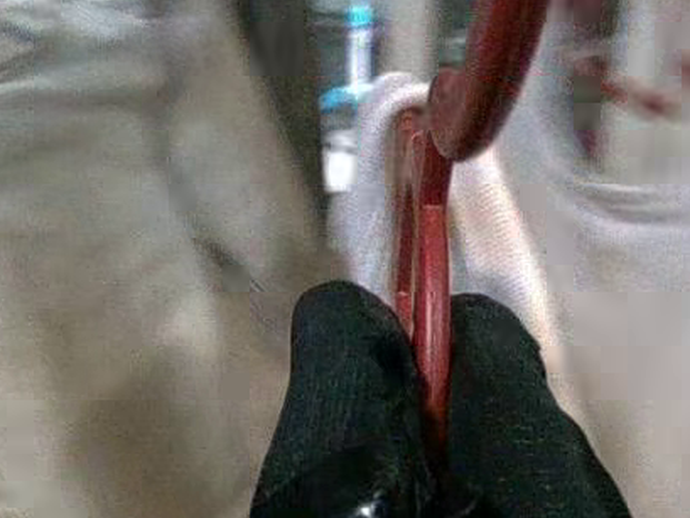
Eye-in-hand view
Q: checking depth order, pixel <24, 503> or pixel <193, 449> nearer the camera? Answer in a sentence.
A: In the comparison between pixel <24, 503> and pixel <193, 449>, the closer to the camera is pixel <24, 503>.
Q: How far is pixel <478, 274> from pixel <193, 449>? Answer in a sentence.
A: As the crow flies, pixel <478, 274> to pixel <193, 449> is 404 millimeters.
Q: Distance, pixel <540, 469> to pixel <34, 144>? Answer in a sentence.
A: A straight line from pixel <540, 469> to pixel <34, 144> would be 391 millimeters long.
Q: distance camera pixel <34, 144>
Answer in a sentence.
A: From the lens, pixel <34, 144> is about 389 millimeters away.
Q: Please tell me the depth of pixel <540, 469> as seen from the camera. Answer in a sentence.
A: Along the camera's viewing axis, pixel <540, 469> is 62 millimeters out.
